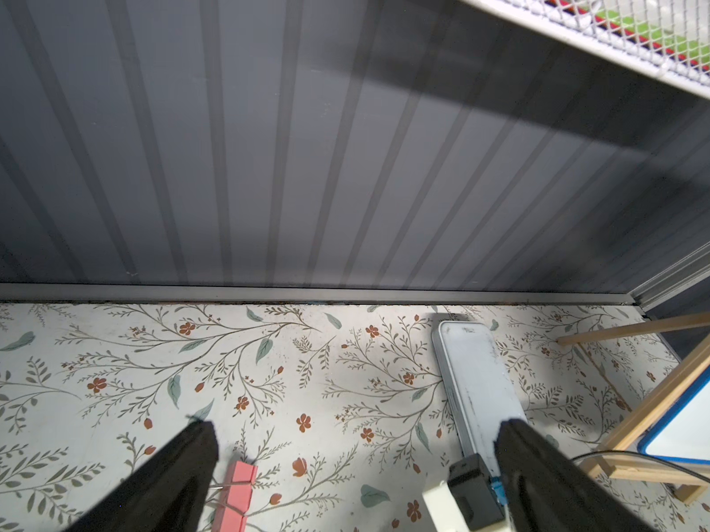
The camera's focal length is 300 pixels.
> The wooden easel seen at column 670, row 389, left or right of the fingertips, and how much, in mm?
313 mm to the right
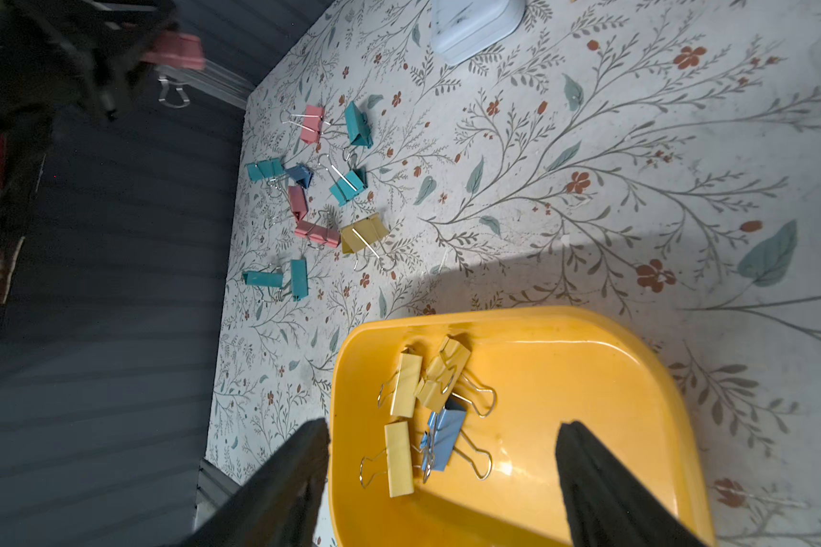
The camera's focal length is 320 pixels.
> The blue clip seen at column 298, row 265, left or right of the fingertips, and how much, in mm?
211 mm to the left
